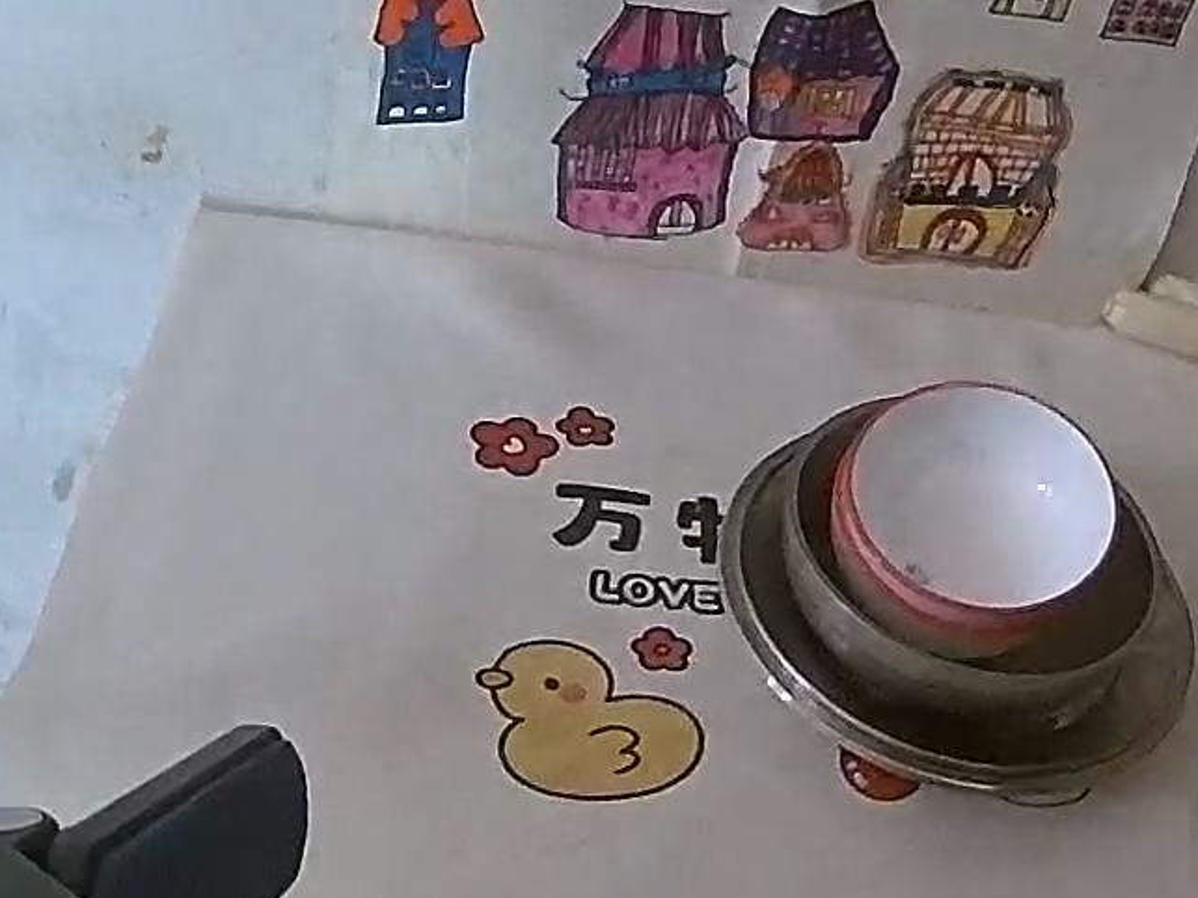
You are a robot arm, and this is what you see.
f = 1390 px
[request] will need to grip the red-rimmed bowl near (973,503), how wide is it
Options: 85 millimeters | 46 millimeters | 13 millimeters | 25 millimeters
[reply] 85 millimeters
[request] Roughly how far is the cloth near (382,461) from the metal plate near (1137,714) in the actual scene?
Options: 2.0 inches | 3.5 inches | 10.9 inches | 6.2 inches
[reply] 10.9 inches
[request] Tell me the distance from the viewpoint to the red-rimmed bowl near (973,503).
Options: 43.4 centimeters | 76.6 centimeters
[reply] 43.4 centimeters
